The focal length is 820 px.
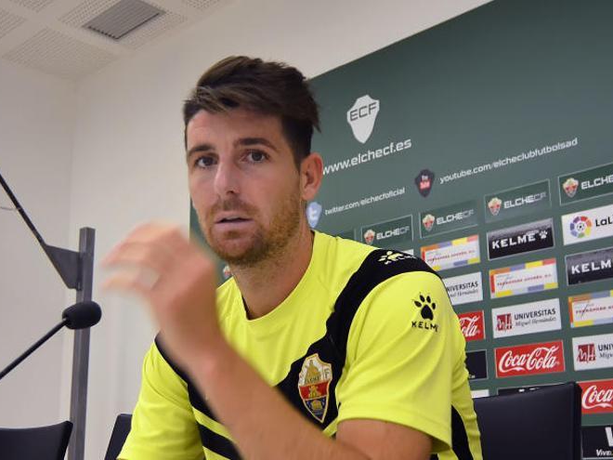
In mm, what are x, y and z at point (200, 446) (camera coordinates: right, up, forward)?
(-205, -416, 1569)

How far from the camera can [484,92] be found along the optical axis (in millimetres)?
3007

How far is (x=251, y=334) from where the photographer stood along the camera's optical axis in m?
1.44

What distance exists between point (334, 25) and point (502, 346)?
1641 mm

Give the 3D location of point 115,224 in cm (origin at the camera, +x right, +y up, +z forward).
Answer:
(-104, 3, 446)

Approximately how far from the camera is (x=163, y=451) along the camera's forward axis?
5.01 ft

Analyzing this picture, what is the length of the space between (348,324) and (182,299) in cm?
44

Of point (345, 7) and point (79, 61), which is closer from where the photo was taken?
point (345, 7)

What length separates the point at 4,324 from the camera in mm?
4319

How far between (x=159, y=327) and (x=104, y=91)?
4087 mm

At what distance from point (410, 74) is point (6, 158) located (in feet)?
8.02

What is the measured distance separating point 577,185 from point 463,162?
1.51 ft

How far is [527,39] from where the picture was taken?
292 cm

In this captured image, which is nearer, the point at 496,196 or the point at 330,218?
the point at 496,196

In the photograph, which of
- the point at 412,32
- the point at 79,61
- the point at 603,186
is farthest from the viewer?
the point at 79,61

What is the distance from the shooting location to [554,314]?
268 centimetres

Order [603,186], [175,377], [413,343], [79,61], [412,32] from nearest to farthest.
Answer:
[413,343], [175,377], [603,186], [412,32], [79,61]

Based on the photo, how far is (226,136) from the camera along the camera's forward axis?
1.39m

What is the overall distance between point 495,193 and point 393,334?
5.99 ft

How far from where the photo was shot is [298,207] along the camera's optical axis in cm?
147

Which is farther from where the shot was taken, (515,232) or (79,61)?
(79,61)

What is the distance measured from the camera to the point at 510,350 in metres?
2.78

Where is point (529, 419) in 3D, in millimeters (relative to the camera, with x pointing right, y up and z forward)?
(370, -314, 1361)
